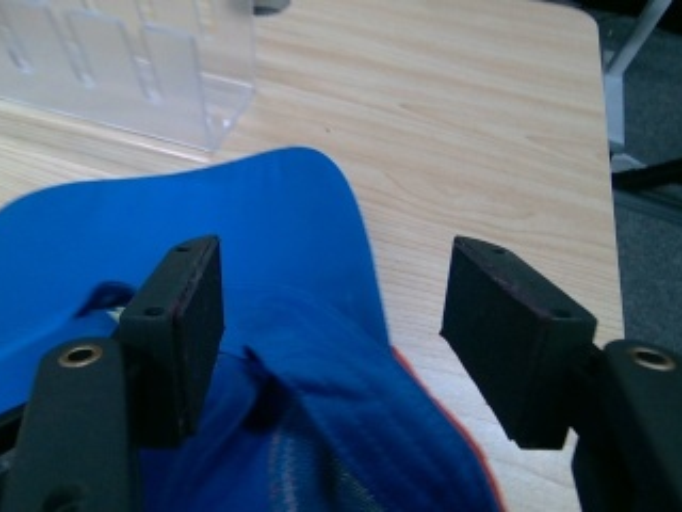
[request] Quick sanity check: the spot at [587, 434] more than 200 millimetres out from the camera? Yes or no?
[reply] No
[request] is the spot at [521, 171] more distant from the lens than the blue cap at [167, 214]
Yes or no?
[reply] Yes
[request] How far away does the spot at [58, 299] sit from the point where this was shot? (Unit: mm) A rough figure will do. Number only.
[reply] 178
[request] Say which is nearer to the lens: the spot at [71, 141] or the spot at [638, 233].
[reply] spot at [71, 141]
[request] Estimate depth: the spot at [437, 107]. (Unit: mm) A rough figure will do. Number only.
[reply] 287
[request] dist the spot at [437, 107] to the blue cap at [167, 214]? (Unit: mm) A rough figure will do. Number only.
[reply] 173
[request] How far does the spot at [52, 116] lie from the point of view of this shot? (Unit: mm) A rough figure will do. Number only.
[reply] 247
